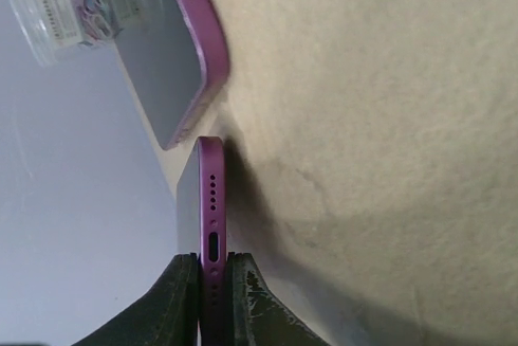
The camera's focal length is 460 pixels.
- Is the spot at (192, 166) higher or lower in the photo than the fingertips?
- In the photo, the spot at (192, 166) appears higher than the fingertips.
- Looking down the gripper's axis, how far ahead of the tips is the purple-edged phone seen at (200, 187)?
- 0.5 cm more.
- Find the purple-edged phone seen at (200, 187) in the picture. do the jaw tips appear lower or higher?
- In the picture, the jaw tips appear lower than the purple-edged phone seen at (200, 187).
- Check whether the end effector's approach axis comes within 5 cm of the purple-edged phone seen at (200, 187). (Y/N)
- Y
